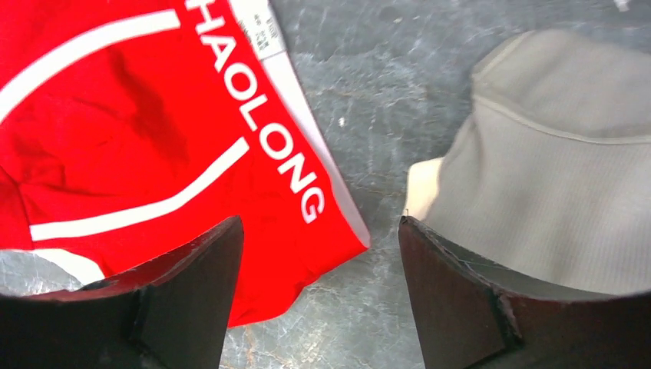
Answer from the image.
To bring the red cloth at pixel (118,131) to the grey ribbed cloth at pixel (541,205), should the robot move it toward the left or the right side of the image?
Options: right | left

right

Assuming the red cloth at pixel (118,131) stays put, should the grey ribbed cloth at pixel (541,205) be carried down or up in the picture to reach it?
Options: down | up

up

